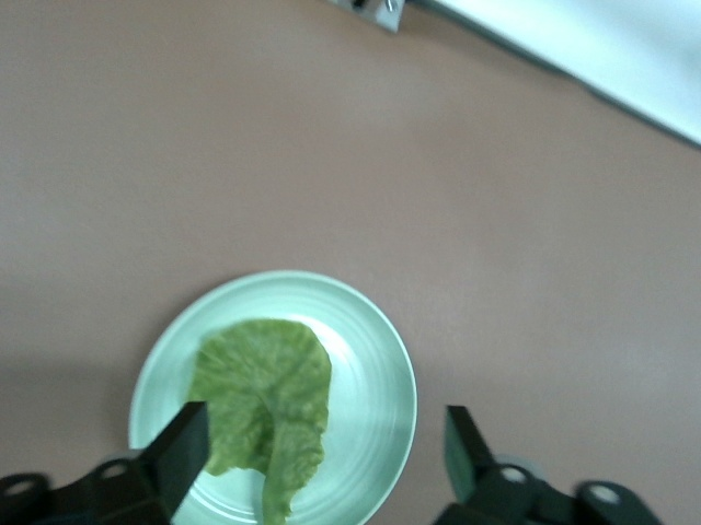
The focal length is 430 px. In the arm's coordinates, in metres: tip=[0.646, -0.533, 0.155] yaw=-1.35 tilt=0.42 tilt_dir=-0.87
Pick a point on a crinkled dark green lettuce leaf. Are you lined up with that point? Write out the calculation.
Crinkled dark green lettuce leaf: pixel (261, 377)
Where the gripper would land: (264, 376)
Gap right in the image ≈ -0.002 m
Gap up in the image ≈ -0.002 m
Image right, in the arm's axes = (cos(yaw), sin(yaw)) = (cos(-1.35), sin(-1.35)) = (0.219, -0.976)
Image up, in the arm's axes = (-sin(yaw), cos(yaw)) = (0.976, 0.219)
Move = gap right · image right + gap up · image up = -0.002 · (0.219, -0.976) + (-0.002) · (0.976, 0.219) = (-0.002, 0.002) m
Goal = tip + move = (0.646, -0.533) + (-0.002, 0.002) = (0.644, -0.531) m
Length of the move = √((-0.002)² + 0.002²) = 0.003 m
Lined up (within 0.02 m)? 0.003 < 0.02, so yes
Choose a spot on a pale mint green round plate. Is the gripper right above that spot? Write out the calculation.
Pale mint green round plate: pixel (368, 436)
Where the gripper would land: (264, 376)
Gap right in the image ≈ 0.080 m
Gap up in the image ≈ -0.052 m
Image right, in the arm's axes = (cos(yaw), sin(yaw)) = (cos(-1.35), sin(-1.35)) = (0.219, -0.976)
Image up, in the arm's axes = (-sin(yaw), cos(yaw)) = (0.976, 0.219)
Move = gap right · image right + gap up · image up = 0.080 · (0.219, -0.976) + (-0.052) · (0.976, 0.219) = (-0.033, -0.089) m
Goal = tip + move = (0.646, -0.533) + (-0.033, -0.089) = (0.613, -0.622) m
Length of the move = √((-0.033)² + (-0.089)²) = 0.095 m
Lined up (within 0.02 m)? 0.095 ≥ 0.02, so no
